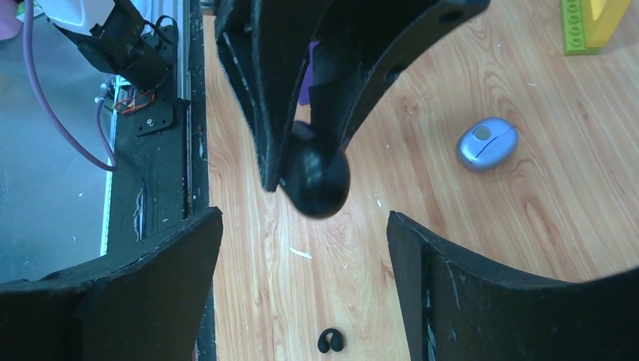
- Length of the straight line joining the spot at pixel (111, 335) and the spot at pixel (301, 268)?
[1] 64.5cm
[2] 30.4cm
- 2
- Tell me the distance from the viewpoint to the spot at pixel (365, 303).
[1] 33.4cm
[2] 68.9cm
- 1
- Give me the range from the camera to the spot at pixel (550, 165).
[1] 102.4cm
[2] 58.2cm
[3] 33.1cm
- 3
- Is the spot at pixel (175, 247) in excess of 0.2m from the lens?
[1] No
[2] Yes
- 1
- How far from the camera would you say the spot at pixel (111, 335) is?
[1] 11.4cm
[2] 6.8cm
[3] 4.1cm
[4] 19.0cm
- 2
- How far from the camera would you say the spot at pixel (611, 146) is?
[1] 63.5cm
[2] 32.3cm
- 2
